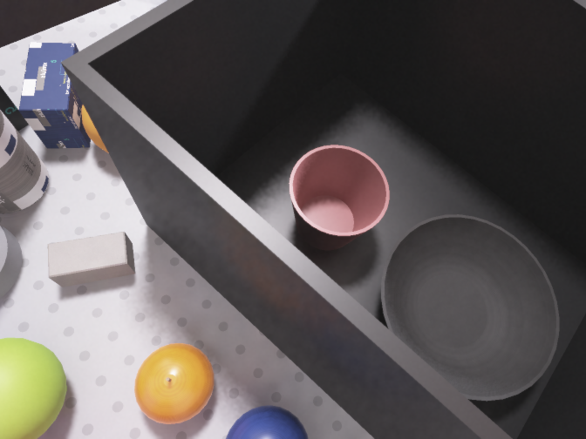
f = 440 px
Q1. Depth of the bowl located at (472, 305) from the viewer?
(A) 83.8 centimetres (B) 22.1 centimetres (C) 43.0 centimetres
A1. (C)

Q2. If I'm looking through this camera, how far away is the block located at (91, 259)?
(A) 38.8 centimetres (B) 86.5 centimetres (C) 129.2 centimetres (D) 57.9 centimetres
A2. (A)

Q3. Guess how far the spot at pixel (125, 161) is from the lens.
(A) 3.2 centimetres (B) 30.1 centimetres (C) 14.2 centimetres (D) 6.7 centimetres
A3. (B)

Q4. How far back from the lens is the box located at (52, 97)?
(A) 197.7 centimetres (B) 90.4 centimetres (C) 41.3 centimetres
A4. (C)

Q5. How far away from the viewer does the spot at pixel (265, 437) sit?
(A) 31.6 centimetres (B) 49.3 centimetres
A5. (A)

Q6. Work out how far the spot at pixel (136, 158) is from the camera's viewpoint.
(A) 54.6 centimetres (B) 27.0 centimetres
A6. (B)

